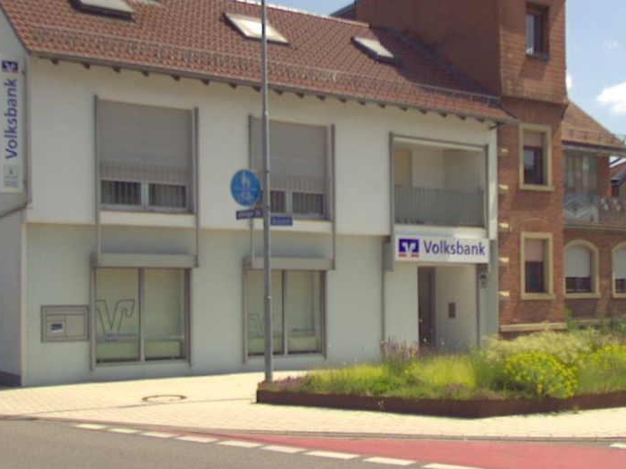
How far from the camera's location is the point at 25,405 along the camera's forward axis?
1474cm

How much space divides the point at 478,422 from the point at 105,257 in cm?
872

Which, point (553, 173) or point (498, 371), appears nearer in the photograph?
point (498, 371)

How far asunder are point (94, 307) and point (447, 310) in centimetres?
1032

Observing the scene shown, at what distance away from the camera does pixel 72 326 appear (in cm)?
1709

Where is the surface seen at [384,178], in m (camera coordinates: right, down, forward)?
(1.67, -1.27, 21.31)

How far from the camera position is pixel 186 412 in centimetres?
1321

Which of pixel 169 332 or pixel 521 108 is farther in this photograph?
pixel 521 108

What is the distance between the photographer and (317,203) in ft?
66.9

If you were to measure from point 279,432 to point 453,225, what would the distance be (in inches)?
557

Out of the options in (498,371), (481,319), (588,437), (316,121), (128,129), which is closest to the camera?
(588,437)

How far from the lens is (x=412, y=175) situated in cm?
2384

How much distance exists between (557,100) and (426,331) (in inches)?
273

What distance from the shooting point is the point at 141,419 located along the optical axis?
12.6 m

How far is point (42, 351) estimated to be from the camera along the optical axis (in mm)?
16747

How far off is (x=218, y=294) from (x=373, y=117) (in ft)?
18.4

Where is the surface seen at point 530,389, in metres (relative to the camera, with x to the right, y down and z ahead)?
(2.80, 1.94, 11.65)

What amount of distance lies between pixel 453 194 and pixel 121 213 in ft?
32.7

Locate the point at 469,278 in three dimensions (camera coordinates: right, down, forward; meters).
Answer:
(4.03, 1.14, 23.49)

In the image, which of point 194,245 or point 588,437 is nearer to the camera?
point 588,437

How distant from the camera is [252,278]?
20.1 metres

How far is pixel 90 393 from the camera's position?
52.0 feet

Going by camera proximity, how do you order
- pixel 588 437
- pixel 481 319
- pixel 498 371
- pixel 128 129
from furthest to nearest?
1. pixel 481 319
2. pixel 128 129
3. pixel 498 371
4. pixel 588 437
